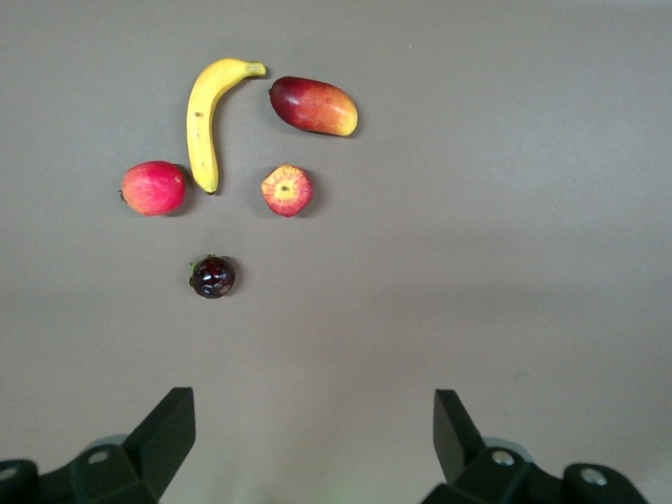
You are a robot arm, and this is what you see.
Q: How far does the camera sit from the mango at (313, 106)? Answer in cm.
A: 52.5 cm
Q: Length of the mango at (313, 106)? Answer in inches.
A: 4.7 in
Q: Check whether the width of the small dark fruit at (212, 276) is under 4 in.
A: yep
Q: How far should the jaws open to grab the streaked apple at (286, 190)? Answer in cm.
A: 6.3 cm
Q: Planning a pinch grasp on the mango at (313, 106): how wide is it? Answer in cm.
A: 6.5 cm
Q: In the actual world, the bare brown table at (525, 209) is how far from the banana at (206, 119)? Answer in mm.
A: 475 mm
